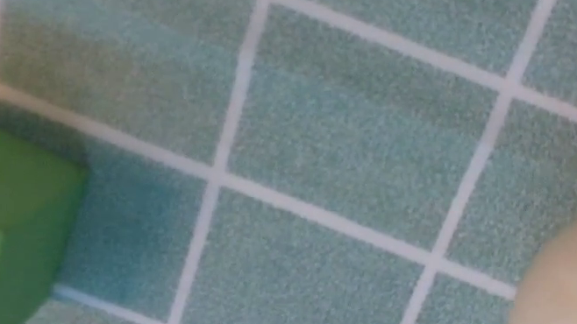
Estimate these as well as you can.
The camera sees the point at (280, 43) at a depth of 15 cm.
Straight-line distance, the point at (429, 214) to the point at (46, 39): 8 cm.
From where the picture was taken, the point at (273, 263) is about 17 cm away.
